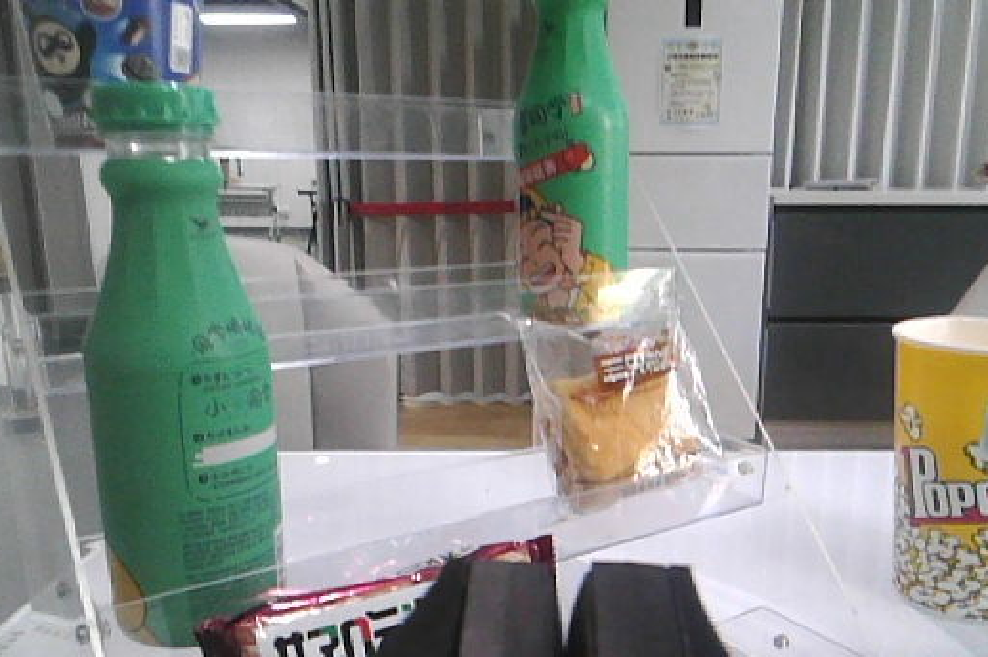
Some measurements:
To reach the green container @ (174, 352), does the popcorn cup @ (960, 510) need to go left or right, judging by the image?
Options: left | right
left
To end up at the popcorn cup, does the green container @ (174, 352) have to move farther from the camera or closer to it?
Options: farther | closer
farther
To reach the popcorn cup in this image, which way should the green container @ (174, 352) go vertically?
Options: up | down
down
